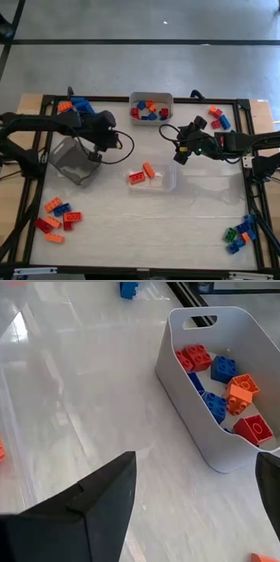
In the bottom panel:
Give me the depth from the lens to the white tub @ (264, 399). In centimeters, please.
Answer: 35.7 centimeters
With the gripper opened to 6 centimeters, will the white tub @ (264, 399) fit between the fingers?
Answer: No
